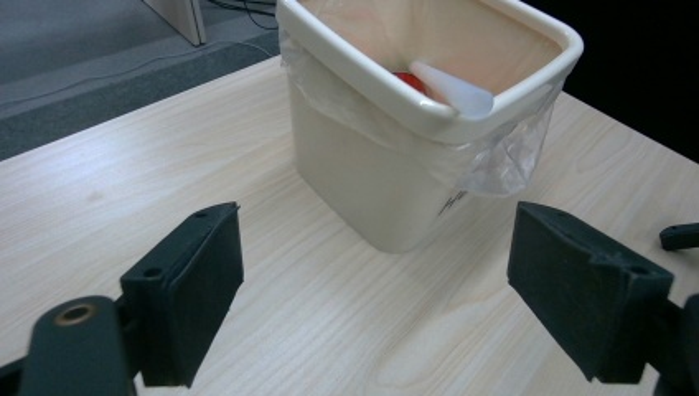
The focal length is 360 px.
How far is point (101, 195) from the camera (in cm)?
29.3
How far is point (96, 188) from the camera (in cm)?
29.7
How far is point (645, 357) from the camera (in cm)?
6.5
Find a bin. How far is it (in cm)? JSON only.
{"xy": [394, 154], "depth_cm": 20.7}
